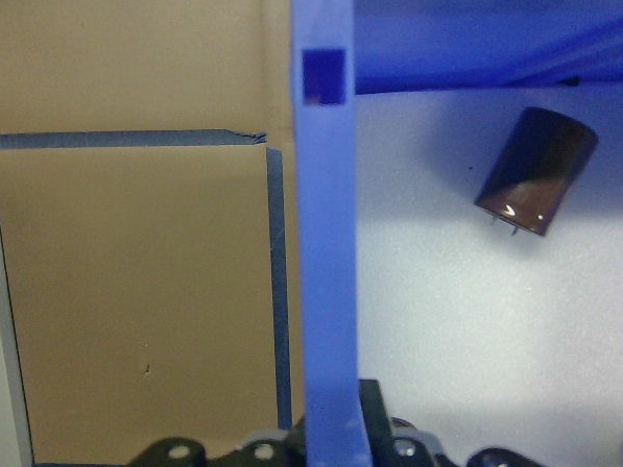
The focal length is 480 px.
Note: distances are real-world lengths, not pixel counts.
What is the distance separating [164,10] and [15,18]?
9.6 centimetres

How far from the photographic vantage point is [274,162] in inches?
12.24

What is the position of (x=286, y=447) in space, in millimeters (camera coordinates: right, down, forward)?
(-5, 46, 104)

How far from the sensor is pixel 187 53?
0.990 feet

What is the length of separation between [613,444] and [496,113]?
0.239 meters

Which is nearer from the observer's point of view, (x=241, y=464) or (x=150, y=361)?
(x=241, y=464)

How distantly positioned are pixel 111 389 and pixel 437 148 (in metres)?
0.280

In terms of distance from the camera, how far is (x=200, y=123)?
309 millimetres

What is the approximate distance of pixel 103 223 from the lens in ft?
1.064

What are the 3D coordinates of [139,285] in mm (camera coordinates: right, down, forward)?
(-118, 35, 330)

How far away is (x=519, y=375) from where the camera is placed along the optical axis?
0.323 meters

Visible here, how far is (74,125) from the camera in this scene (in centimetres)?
31.3

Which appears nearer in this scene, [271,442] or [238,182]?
[271,442]

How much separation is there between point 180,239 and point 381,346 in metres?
0.153

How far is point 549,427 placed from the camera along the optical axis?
32.7 cm

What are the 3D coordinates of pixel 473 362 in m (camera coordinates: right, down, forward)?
(0.109, 0.087, 0.323)

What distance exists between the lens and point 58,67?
1.007ft

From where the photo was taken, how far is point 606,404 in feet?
1.058

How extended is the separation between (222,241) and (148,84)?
110 millimetres

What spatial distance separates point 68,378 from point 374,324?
0.728ft
